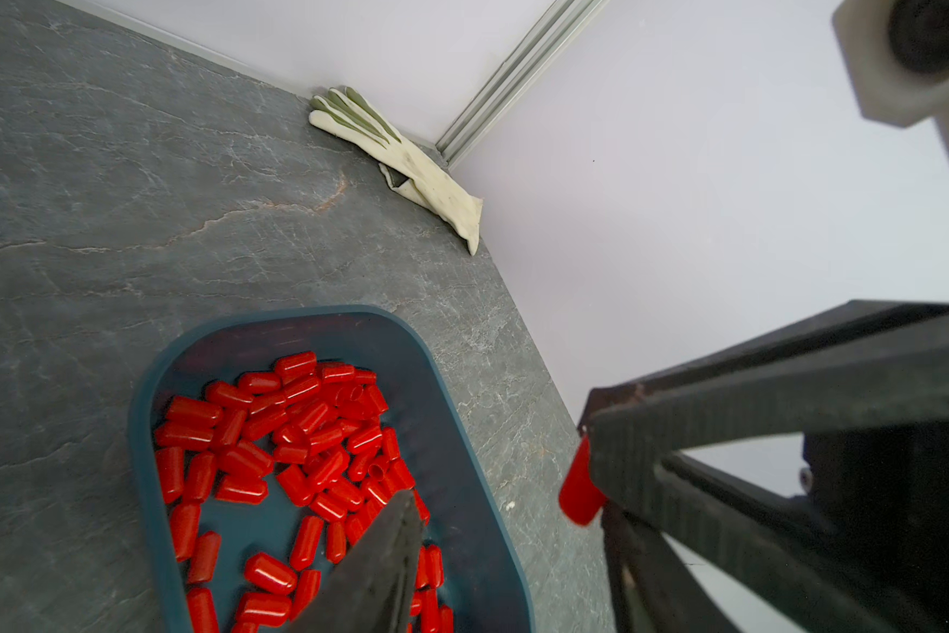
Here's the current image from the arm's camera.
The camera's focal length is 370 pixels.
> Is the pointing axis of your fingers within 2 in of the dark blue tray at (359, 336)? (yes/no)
No
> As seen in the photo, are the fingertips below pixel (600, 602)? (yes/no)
No
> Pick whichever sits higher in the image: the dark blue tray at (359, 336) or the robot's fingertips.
The dark blue tray at (359, 336)
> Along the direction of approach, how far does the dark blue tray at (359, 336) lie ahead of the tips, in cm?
17 cm
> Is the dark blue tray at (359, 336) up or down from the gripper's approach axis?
Down
